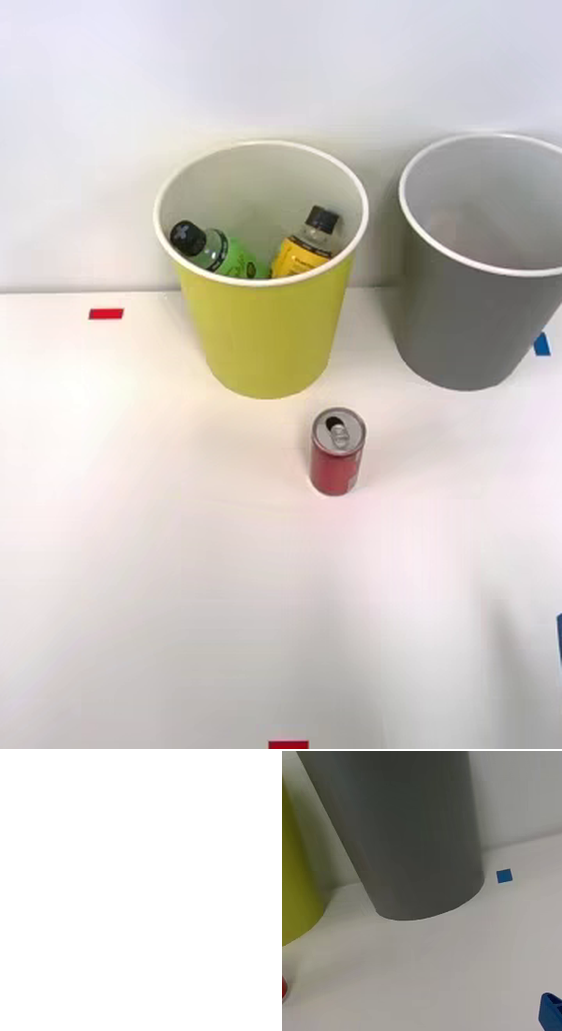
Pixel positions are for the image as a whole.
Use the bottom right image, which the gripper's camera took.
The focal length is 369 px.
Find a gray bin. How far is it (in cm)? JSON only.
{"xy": [407, 818], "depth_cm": 38.9}
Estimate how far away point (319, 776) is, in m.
0.393
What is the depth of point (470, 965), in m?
0.348
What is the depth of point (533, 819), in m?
0.561
